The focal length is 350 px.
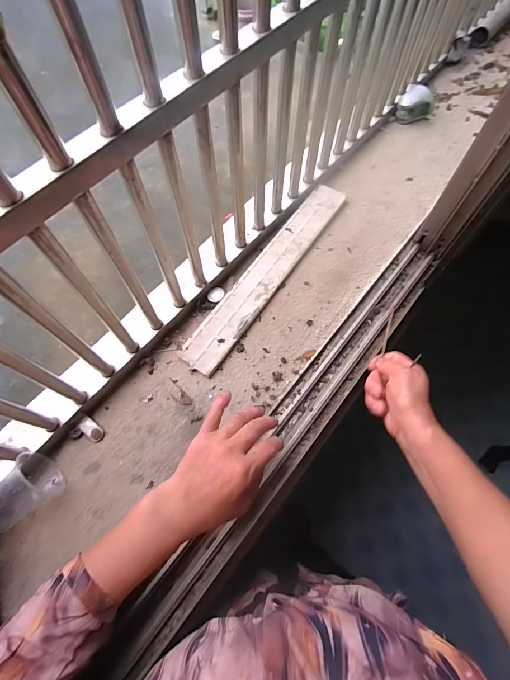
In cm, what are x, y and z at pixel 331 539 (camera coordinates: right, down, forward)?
(29.0, 76.0, 131.6)

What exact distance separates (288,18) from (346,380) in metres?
0.422

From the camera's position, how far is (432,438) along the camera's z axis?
1.212 ft

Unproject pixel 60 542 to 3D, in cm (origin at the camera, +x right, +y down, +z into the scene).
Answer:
(-24.4, 25.3, 43.3)

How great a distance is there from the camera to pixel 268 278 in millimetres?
581

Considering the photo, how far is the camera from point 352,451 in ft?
4.377

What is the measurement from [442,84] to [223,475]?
990 mm

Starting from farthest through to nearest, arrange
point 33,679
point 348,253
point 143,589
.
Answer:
point 348,253
point 143,589
point 33,679

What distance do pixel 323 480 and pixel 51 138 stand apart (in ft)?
4.544

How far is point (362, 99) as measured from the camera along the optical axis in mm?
631

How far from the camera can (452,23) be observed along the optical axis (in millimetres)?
748

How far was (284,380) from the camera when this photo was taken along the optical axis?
0.508 m

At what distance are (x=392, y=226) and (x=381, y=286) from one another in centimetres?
15.0

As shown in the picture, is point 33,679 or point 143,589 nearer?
point 33,679

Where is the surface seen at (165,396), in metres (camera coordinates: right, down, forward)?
(-0.132, 0.084, 0.512)

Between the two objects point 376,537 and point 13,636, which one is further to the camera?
point 376,537

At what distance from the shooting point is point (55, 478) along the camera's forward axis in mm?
454

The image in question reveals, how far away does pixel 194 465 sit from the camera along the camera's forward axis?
0.342 meters

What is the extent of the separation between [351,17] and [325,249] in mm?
308

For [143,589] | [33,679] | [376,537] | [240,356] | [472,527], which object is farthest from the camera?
[376,537]

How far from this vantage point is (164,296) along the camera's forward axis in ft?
1.947

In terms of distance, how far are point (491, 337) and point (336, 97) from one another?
1631 mm

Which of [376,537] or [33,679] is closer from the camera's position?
[33,679]
